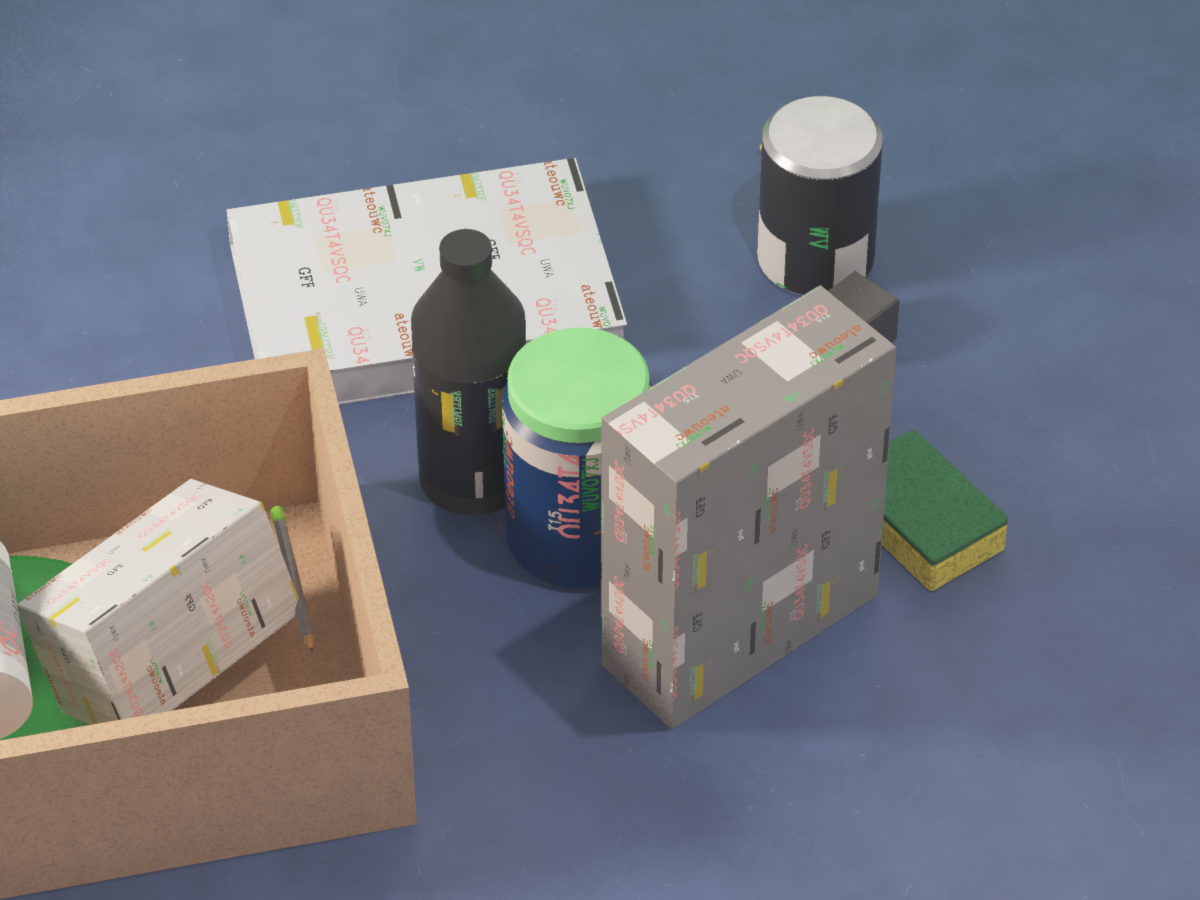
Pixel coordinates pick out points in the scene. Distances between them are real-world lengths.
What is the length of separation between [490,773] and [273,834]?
13.1 cm

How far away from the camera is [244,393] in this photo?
2.270 m

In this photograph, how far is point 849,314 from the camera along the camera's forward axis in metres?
2.166

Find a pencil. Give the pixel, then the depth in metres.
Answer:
(294, 575), 2.244 metres

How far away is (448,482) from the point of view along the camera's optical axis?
2.330 metres

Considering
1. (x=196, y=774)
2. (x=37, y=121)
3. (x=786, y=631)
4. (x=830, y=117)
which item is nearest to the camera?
(x=196, y=774)

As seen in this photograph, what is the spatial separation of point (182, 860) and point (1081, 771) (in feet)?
1.660

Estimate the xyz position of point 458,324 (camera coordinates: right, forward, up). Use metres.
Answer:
(-0.081, 2.243, 0.072)

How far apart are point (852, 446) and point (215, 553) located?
1.178ft

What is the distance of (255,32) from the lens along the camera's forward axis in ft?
8.674

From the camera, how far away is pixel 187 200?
2533 millimetres

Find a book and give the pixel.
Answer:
[388,257]

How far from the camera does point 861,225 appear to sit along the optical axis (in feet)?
7.986

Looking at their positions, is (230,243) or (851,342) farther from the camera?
(230,243)

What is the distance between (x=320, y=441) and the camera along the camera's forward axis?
226.0 cm

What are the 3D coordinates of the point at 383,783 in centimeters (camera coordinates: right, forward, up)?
(-11.9, 215.7, -18.3)

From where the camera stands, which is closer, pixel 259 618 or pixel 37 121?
pixel 259 618

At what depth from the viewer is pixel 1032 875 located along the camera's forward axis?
7.105 feet

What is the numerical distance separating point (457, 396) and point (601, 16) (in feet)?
1.543
